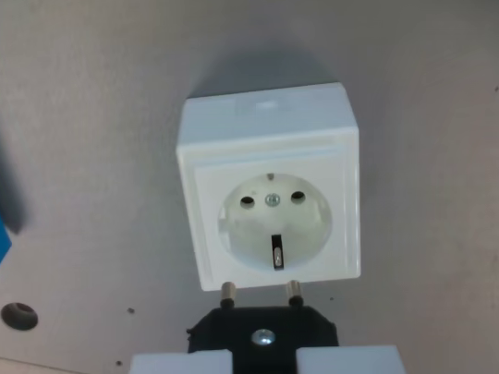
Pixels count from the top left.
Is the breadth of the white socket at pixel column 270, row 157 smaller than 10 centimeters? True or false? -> true
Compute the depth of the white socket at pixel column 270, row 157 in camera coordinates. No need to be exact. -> 18 centimeters
